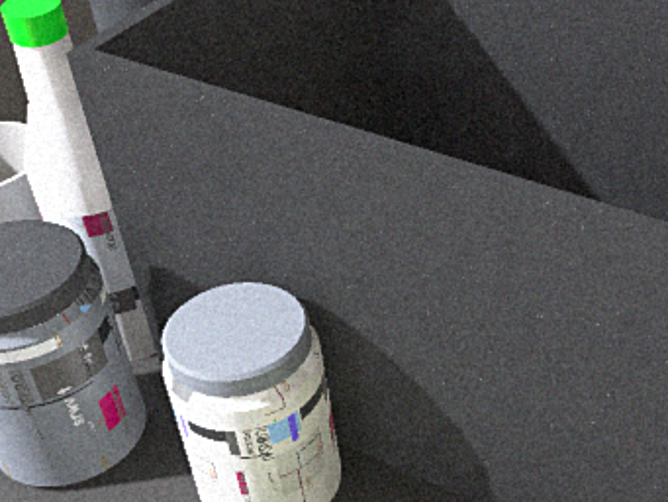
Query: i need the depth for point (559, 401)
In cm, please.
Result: 53.3 cm
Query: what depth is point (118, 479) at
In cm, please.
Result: 67.1 cm
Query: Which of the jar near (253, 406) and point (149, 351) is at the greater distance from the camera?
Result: Point (149, 351)
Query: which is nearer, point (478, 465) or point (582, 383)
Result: Point (582, 383)
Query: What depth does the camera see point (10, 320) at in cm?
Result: 59.4 cm
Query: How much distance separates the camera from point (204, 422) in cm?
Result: 57.0 cm
